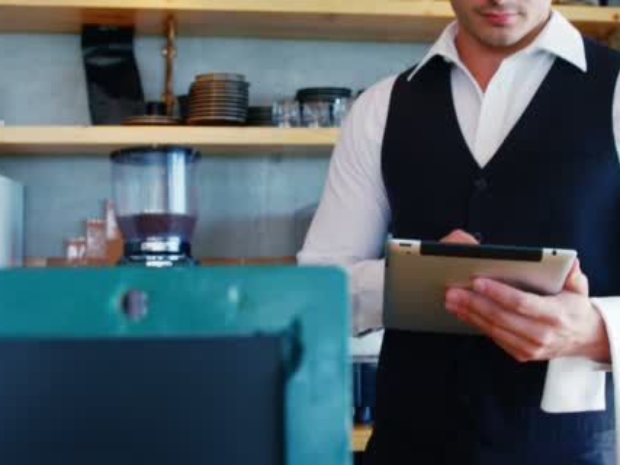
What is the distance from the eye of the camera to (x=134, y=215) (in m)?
2.87

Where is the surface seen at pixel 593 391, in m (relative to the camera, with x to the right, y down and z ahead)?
(0.35, 0.20, 1.29)

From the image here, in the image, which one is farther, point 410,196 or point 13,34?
point 13,34

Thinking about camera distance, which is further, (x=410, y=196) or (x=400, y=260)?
(x=410, y=196)

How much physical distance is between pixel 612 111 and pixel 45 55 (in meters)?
2.01

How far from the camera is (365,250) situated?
1.57 m

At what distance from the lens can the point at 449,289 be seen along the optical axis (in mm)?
1233

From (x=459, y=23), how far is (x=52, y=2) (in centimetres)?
146

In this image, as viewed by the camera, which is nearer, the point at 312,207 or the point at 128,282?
the point at 128,282

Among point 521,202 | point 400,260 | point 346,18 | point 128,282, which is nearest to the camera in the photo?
point 128,282

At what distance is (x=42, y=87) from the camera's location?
3.04m

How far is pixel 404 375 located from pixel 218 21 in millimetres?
1633

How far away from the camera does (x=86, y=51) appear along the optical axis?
2.94 metres

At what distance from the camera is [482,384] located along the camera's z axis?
4.72 feet

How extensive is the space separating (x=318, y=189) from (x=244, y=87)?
1.47 feet

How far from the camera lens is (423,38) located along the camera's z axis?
3.10 m

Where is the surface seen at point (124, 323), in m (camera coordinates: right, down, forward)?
(-0.07, 0.04, 0.42)

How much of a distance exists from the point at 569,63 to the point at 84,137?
5.13 ft

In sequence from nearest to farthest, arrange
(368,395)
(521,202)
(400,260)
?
(400,260)
(521,202)
(368,395)

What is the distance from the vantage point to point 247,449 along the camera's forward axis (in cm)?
43

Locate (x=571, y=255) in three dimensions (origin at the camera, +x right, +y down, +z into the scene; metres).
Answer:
(0.28, 0.02, 1.13)

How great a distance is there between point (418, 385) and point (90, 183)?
1777 millimetres

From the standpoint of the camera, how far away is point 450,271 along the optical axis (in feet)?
4.00
